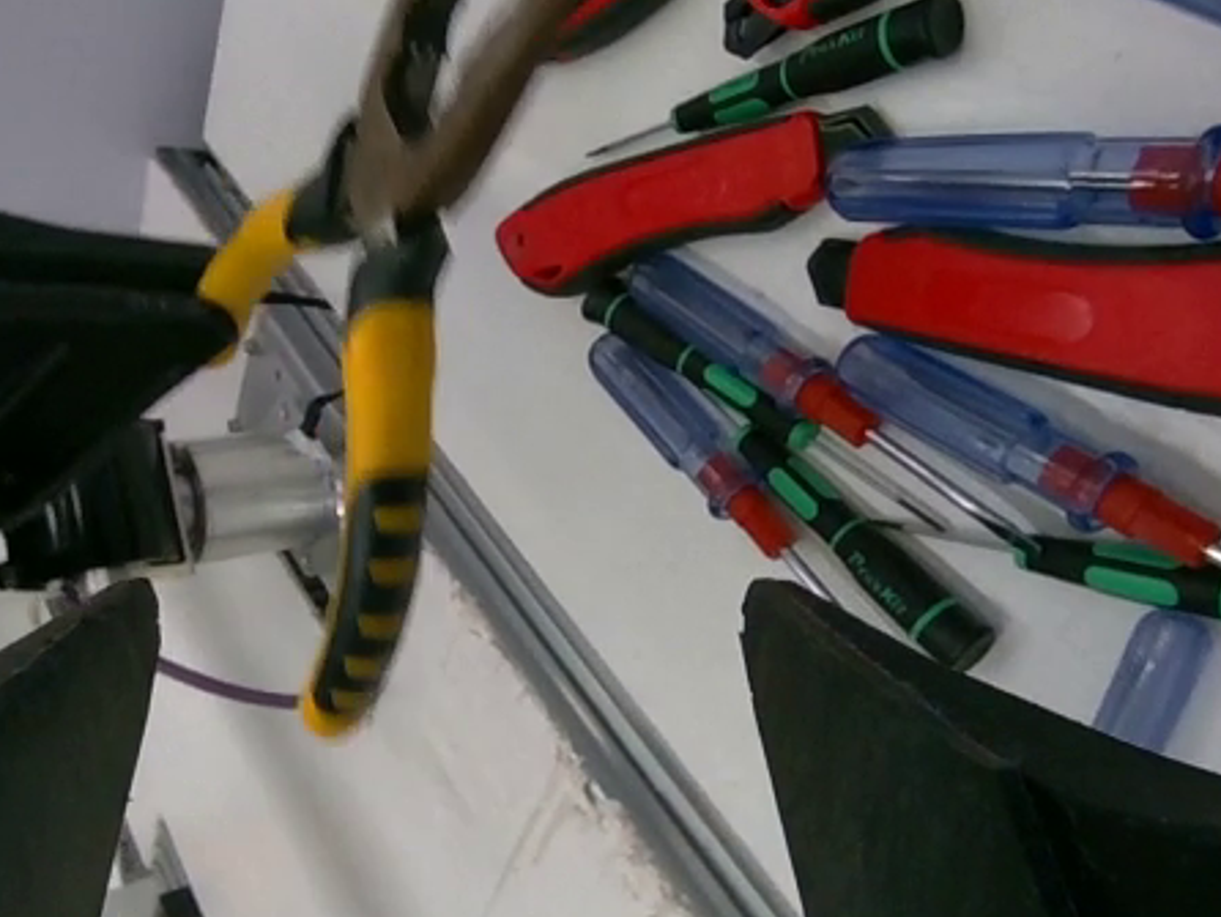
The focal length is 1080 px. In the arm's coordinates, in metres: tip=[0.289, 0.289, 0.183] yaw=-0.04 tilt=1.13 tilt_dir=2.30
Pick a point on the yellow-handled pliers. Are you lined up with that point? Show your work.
Yellow-handled pliers: pixel (401, 168)
Going straight down, the gripper lands at: (1077, 475)
Offset right in the image ≈ -0.016 m
Offset up in the image ≈ 0.060 m
Image right, in the arm's axes = (cos(yaw), sin(yaw)) = (cos(-0.04), sin(-0.04)) = (0.999, -0.040)
Image up, in the arm's axes = (-sin(yaw), cos(yaw)) = (0.040, 0.999)
Move = offset right · image right + offset up · image up = -0.016 · (0.999, -0.040) + 0.060 · (0.040, 0.999) = (-0.014, 0.061) m
Target = tip + move = (0.289, 0.289) + (-0.014, 0.061) = (0.275, 0.350) m
Distance to move = √((-0.014)² + 0.061²) = 0.063 m
Lined up (within 0.02 m)? 0.063 ≥ 0.02, so no
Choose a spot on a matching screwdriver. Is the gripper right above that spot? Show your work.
Matching screwdriver: pixel (913, 34)
Going straight down, the gripper lands at: (1077, 475)
Offset right in the image ≈ -0.048 m
Offset up in the image ≈ 0.107 m
Image right, in the arm's axes = (cos(yaw), sin(yaw)) = (cos(-0.04), sin(-0.04)) = (0.999, -0.040)
Image up, in the arm's axes = (-sin(yaw), cos(yaw)) = (0.040, 0.999)
Move = offset right · image right + offset up · image up = -0.048 · (0.999, -0.040) + 0.107 · (0.040, 0.999) = (-0.044, 0.109) m
Target = tip + move = (0.289, 0.289) + (-0.044, 0.109) = (0.245, 0.398) m
Distance to move = √((-0.044)² + 0.109²) = 0.118 m
Lined up (within 0.02 m)? 0.118 ≥ 0.02, so no
